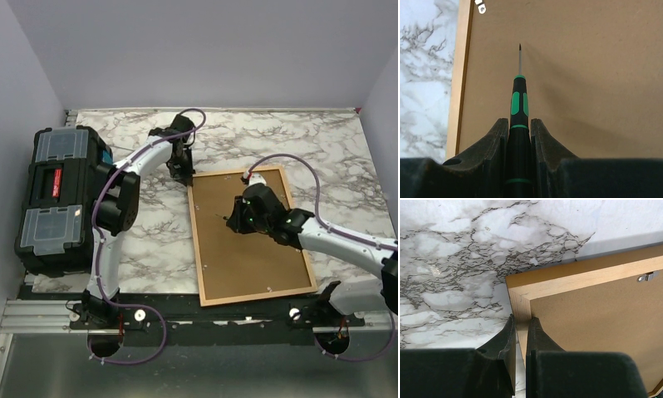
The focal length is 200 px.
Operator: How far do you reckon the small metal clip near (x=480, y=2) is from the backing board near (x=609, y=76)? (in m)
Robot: about 0.165 m
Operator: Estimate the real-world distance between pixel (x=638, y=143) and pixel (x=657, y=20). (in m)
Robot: about 0.111 m
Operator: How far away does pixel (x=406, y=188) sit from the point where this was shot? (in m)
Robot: about 0.031 m
